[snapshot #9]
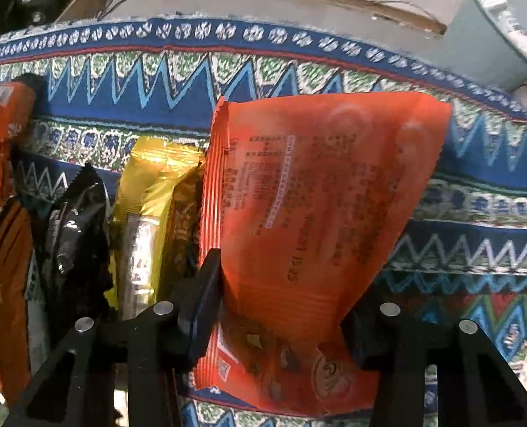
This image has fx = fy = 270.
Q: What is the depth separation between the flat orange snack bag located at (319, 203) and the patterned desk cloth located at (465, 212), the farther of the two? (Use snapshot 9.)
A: 4.3 cm.
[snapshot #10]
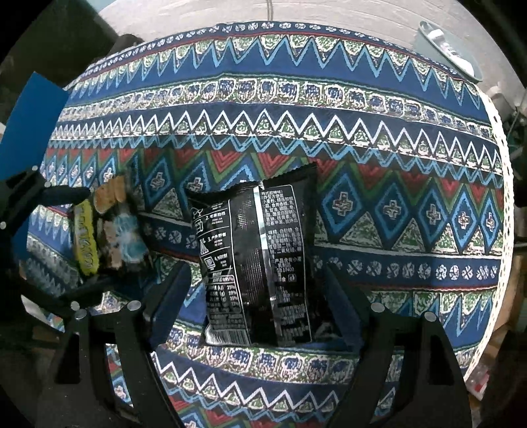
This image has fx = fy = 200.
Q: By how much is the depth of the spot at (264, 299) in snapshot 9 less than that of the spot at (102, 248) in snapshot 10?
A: 2.9 cm.
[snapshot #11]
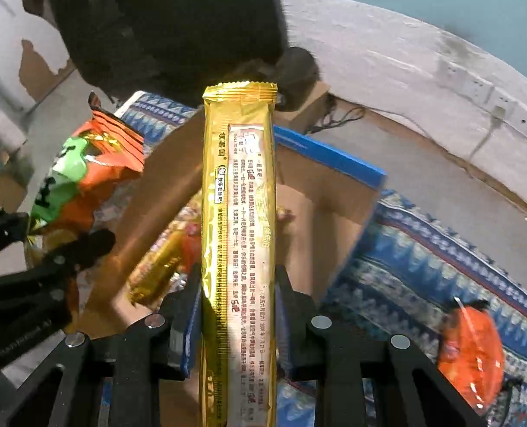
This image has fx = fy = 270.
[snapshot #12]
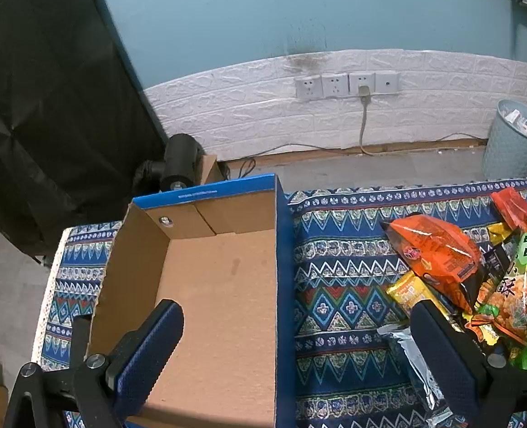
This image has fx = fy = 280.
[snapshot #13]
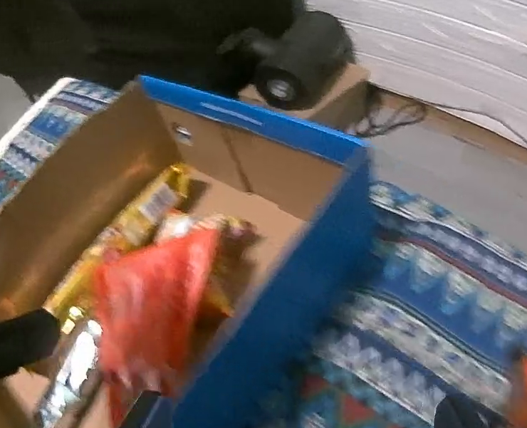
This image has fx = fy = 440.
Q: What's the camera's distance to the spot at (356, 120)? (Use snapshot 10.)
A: 12.6 cm.
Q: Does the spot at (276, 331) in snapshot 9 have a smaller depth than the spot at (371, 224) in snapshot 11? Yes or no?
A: Yes.
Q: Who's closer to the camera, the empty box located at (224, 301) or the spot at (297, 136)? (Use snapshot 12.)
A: The empty box located at (224, 301).
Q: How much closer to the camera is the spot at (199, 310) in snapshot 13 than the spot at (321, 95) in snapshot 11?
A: 49.2 cm.
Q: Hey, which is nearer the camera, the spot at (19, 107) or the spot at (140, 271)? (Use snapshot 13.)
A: The spot at (140, 271).
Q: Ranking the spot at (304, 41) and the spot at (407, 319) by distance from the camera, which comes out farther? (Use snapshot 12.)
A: The spot at (304, 41).
